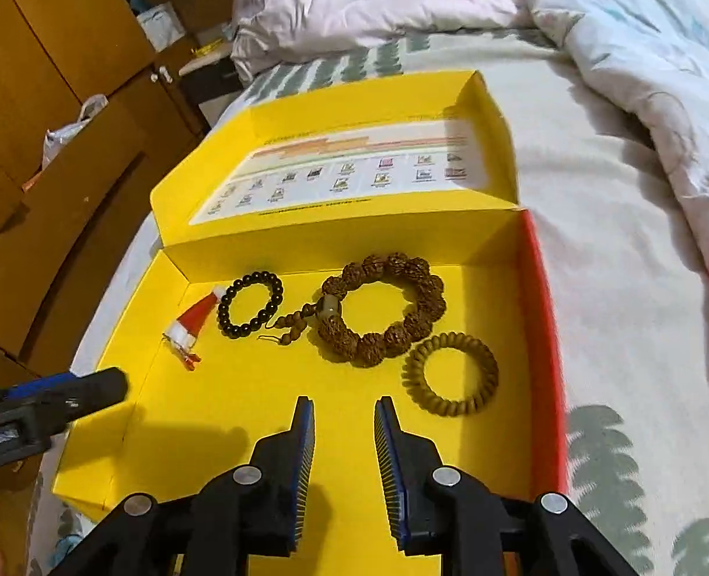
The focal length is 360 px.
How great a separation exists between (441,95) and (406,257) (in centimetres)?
27.4

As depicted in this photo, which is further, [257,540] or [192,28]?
[192,28]

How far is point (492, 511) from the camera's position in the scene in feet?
0.202

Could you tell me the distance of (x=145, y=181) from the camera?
3.490 feet

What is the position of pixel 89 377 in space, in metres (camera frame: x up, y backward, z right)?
(-0.041, -0.136, -0.128)

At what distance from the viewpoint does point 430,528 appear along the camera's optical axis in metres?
0.064

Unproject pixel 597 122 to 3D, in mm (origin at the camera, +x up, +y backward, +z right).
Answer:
(215, -345, 306)

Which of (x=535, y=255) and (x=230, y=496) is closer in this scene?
(x=230, y=496)

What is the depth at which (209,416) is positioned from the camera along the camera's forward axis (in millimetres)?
245

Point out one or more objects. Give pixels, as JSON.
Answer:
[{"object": "brown coiled hair tie", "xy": [451, 374]}, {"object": "knobbly brown seed bracelet", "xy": [383, 309]}]

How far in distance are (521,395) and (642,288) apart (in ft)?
0.463

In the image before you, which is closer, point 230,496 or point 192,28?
point 230,496

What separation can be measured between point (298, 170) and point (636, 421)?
0.364 metres

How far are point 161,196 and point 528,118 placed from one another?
426 mm

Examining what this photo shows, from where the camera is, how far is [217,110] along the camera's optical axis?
1397mm

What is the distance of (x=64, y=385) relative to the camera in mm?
119

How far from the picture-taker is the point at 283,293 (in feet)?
0.999

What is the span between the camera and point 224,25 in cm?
130.0
